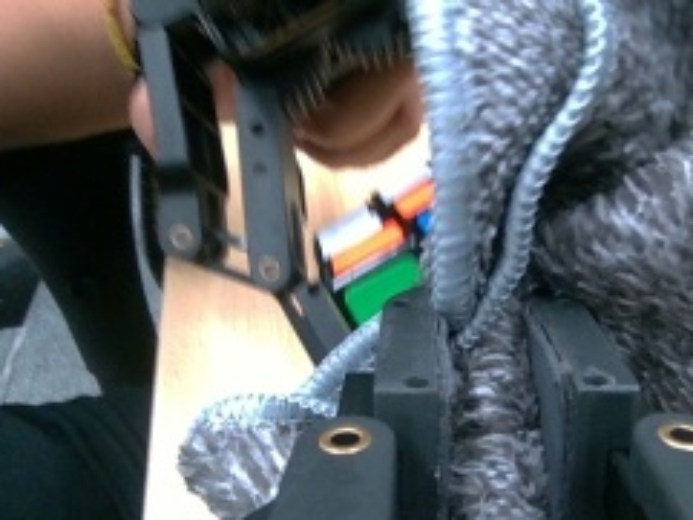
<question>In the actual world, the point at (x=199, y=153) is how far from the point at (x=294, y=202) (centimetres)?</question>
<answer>2.5</answer>
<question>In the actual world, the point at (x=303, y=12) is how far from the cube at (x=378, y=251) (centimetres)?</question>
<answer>5.5</answer>
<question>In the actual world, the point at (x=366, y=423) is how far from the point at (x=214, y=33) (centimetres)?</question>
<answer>10.5</answer>
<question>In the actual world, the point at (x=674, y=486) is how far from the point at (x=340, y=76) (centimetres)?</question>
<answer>14.9</answer>
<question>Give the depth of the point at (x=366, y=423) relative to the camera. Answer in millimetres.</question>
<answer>71</answer>
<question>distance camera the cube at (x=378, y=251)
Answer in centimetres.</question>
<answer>13.0</answer>
